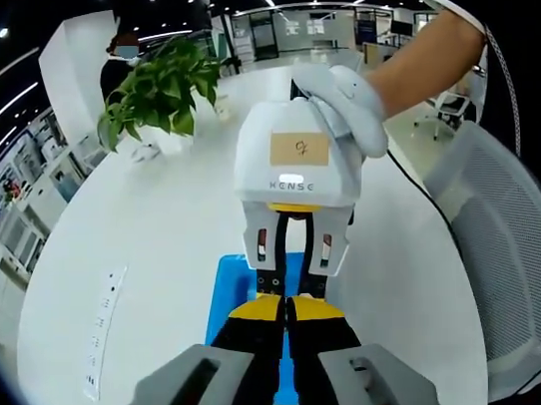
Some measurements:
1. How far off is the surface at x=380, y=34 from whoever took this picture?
359 cm.
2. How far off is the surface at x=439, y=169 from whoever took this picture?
30 cm.
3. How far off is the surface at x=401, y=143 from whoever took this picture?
168 cm.
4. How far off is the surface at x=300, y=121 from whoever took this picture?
9 cm.
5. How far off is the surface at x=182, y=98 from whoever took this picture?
45 cm.
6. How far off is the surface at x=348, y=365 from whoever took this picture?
5 cm.
